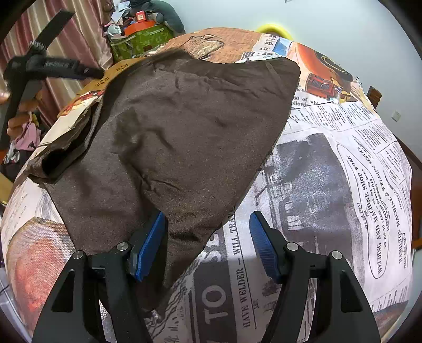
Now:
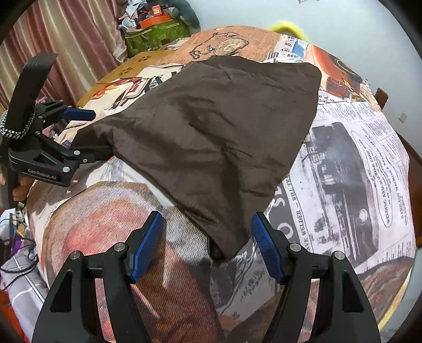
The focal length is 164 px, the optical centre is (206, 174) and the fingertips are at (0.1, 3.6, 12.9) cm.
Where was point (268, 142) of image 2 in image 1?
[209, 170]
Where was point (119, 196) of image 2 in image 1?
[44, 235]
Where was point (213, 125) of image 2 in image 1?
[146, 149]
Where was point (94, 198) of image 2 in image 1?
[30, 233]
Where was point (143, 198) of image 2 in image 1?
[61, 239]
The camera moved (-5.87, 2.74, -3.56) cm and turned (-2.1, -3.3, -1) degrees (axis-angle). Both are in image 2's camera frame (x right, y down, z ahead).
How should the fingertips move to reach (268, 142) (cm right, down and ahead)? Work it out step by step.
In image 1: (209, 170)
Lens distortion: too large to triangulate
Depth: about 16.4 cm
Right of the camera: about 6.7 cm
Down from the camera: about -3.5 cm
From the fingertips = (right, down, depth) - fingertips = (6.7, -3.5, 16.4) - (0.1, 3.6, 12.9) = (6.6, -7.1, 3.5) cm
Would the fingertips close on that exact spot? no
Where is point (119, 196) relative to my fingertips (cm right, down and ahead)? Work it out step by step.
In image 1: (44, 235)
Lens distortion: too large to triangulate
Depth: about 12.2 cm
Right of the camera: about -7.3 cm
Down from the camera: about 1.8 cm
From the fingertips = (right, down, depth) - fingertips = (-7.3, 1.8, 12.2) - (0.1, 3.6, 12.9) = (-7.4, -1.8, -0.7) cm
Would the fingertips close on that exact spot? no
